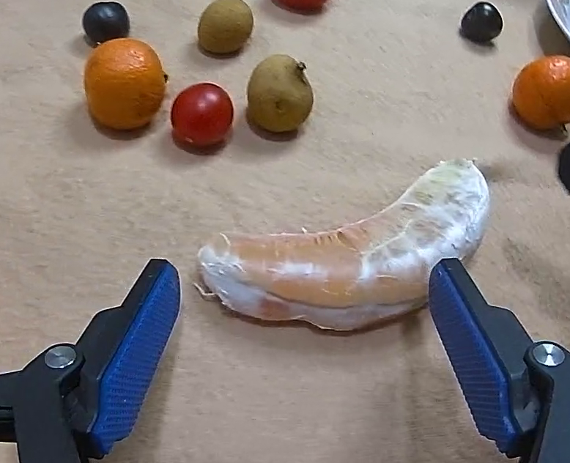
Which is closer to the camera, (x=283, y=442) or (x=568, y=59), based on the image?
(x=283, y=442)

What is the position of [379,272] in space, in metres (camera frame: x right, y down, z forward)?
(0.027, 0.012, 0.129)

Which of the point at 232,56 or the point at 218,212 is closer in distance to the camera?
the point at 218,212

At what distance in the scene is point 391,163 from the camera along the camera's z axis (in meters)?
0.176

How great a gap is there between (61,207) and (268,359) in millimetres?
88

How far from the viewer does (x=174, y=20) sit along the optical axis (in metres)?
0.202

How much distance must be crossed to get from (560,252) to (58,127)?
0.695 feet

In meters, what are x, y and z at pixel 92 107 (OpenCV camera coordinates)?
(-0.074, -0.045, 0.157)

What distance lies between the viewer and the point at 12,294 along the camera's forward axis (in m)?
0.131

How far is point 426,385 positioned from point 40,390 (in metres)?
0.110

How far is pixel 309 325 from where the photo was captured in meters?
0.141

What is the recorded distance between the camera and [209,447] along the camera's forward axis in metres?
0.119

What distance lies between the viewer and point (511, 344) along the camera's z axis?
3.22 inches

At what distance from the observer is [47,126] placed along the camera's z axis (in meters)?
0.163

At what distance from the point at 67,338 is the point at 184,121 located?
0.087 metres

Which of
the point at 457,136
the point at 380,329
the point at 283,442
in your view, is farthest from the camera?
the point at 457,136

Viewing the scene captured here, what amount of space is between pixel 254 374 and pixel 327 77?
5.27 inches

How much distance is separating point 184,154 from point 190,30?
0.077 meters

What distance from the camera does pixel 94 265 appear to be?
141 millimetres

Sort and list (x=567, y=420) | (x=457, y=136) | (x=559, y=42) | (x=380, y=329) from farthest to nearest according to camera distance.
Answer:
(x=559, y=42), (x=457, y=136), (x=380, y=329), (x=567, y=420)

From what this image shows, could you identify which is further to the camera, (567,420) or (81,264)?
(81,264)

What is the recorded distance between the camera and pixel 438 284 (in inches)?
4.48

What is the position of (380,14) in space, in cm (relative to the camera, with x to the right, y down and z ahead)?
(5.3, -11.8, 22.3)
